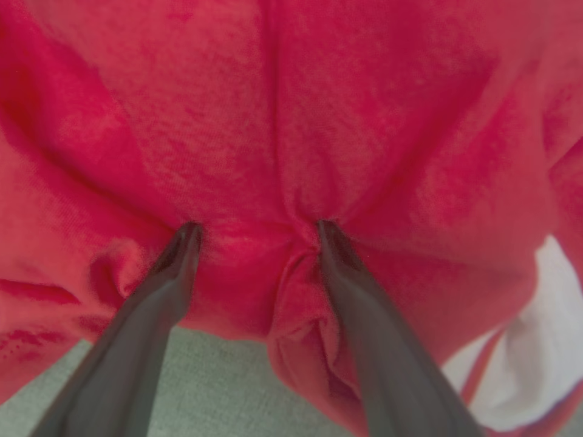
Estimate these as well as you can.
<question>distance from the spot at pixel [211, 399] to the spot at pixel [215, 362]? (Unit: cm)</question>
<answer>1.3 cm</answer>
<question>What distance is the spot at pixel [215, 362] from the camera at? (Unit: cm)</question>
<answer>10.3 cm</answer>
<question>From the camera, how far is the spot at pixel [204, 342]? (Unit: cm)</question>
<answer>10.3 cm</answer>
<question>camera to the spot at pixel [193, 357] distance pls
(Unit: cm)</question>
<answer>10.2 cm</answer>
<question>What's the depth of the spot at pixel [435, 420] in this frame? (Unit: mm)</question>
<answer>52 mm</answer>
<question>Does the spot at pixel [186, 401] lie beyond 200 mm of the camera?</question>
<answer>No</answer>
